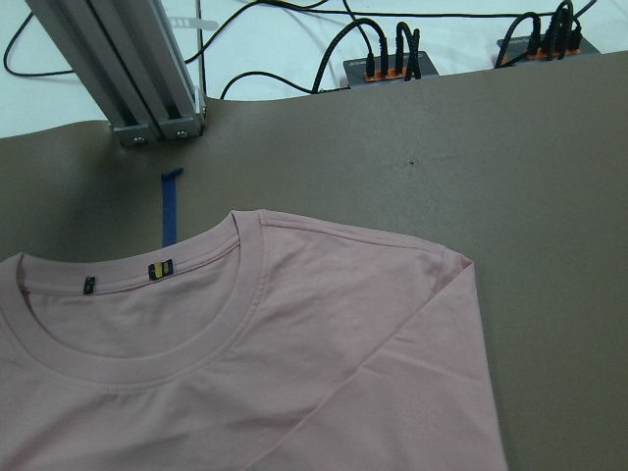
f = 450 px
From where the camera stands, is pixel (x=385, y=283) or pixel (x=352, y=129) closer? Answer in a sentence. For pixel (x=385, y=283) versus pixel (x=352, y=129), closer to the camera is pixel (x=385, y=283).
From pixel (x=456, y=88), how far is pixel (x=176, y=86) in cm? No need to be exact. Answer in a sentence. The distance of pixel (x=456, y=88) from pixel (x=176, y=86) is about 22 centimeters.
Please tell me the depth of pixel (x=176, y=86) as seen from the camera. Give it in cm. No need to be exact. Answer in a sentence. Pixel (x=176, y=86) has a depth from the camera of 31 centimeters.
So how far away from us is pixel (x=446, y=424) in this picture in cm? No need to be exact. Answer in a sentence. Pixel (x=446, y=424) has a depth from the camera of 27 centimeters.
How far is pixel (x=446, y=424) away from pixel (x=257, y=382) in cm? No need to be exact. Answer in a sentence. The segment joining pixel (x=446, y=424) and pixel (x=257, y=382) has a length of 12 centimeters.
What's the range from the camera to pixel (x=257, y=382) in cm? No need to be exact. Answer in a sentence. Relative to the camera, pixel (x=257, y=382) sits at a depth of 29 centimeters.
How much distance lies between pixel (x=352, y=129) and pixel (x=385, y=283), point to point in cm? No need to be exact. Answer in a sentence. The segment joining pixel (x=352, y=129) and pixel (x=385, y=283) has a length of 13 centimeters.
